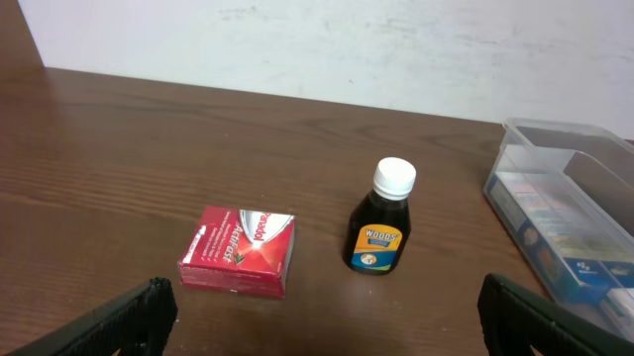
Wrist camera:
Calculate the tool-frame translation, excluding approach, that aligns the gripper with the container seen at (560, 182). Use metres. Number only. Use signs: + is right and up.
[0.220, -0.058]
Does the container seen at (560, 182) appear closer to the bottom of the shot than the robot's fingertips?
no
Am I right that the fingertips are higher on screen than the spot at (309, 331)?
yes
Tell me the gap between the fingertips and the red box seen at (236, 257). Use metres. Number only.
0.181
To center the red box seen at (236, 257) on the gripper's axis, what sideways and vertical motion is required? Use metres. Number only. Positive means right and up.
[-0.067, -0.100]
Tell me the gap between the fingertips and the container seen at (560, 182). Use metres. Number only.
0.296
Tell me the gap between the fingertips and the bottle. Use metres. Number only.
0.174
